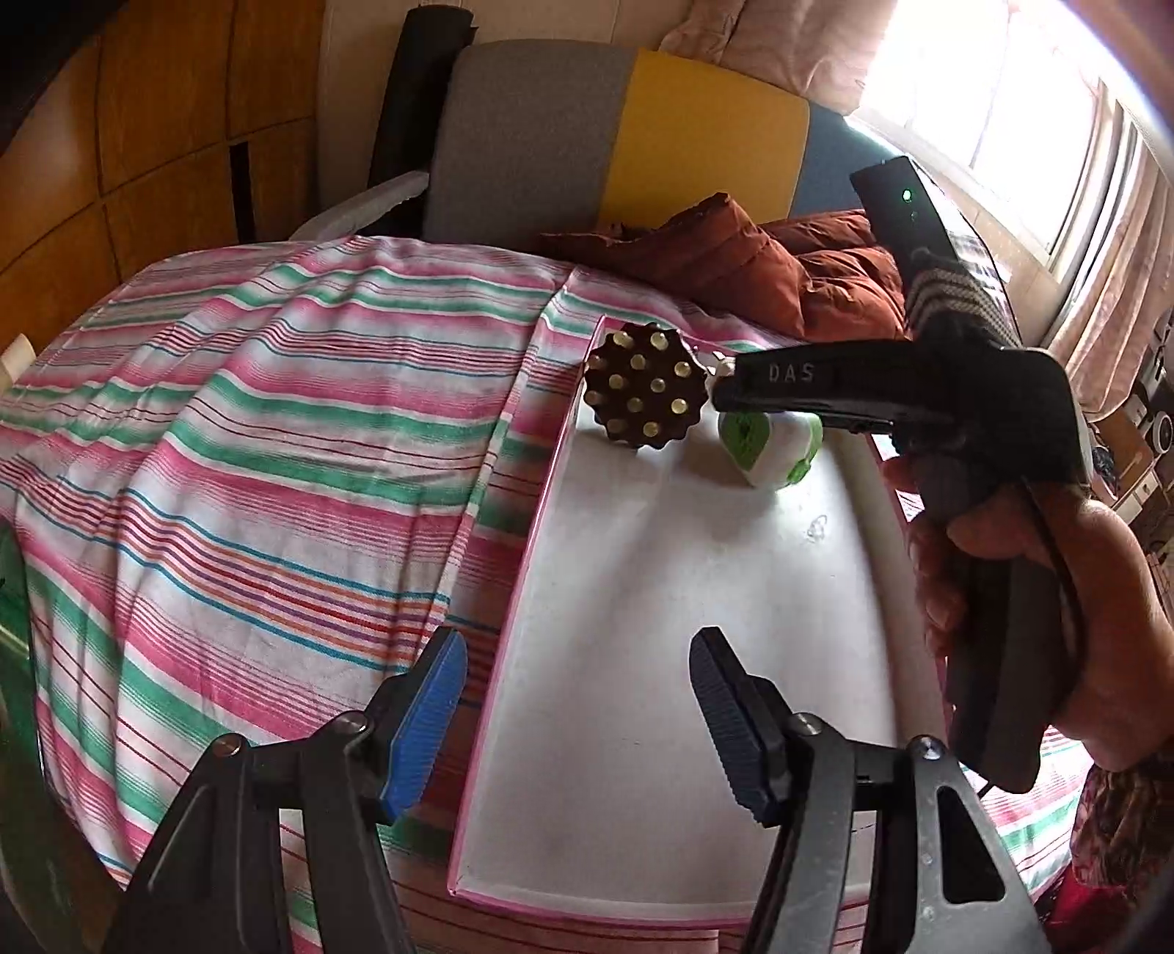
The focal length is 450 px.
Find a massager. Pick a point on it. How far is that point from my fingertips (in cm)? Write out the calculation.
Where the fingertips would meet: at (576, 631), depth ~ 13.1 cm
Massager: at (646, 386), depth ~ 21.1 cm
Ahead = object depth - fingertip depth = 21.1 - 13.1 = 8.0 cm
Right of the fingertips ~ 3.4 cm
Down from the fingertips ~ -9.6 cm
Total distance = sqrt(ahead**2 + right**2 + down**2) = sqrt(8.0**2 + 3.4**2 + (-9.6)**2) = 13.0 cm
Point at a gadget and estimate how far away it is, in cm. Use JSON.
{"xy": [771, 448], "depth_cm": 20.5}
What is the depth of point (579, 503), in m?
0.206
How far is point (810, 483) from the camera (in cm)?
24.5
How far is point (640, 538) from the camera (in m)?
0.199
